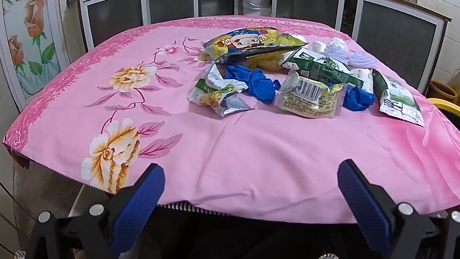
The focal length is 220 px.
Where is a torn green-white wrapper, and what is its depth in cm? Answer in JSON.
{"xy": [216, 93], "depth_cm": 24.3}
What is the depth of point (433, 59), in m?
0.979
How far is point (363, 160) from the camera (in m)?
0.197
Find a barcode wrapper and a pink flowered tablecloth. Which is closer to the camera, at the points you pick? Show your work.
Barcode wrapper: at (309, 98), depth ≈ 24.5 cm
Pink flowered tablecloth: at (167, 132), depth ≈ 22.2 cm
Depths: 22.2 < 24.5
Answer: pink flowered tablecloth
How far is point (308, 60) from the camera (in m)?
0.356
